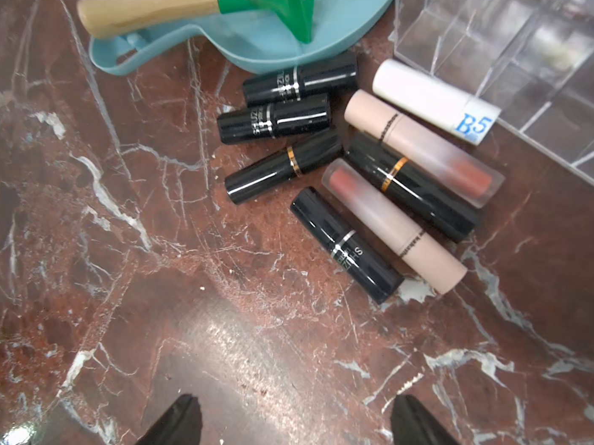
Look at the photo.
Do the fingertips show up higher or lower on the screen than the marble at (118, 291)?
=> lower
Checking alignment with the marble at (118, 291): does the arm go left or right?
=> left
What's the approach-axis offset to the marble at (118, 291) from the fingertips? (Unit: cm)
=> 12.7
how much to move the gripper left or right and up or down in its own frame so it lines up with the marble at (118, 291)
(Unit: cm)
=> left: 14.3 and down: 4.8
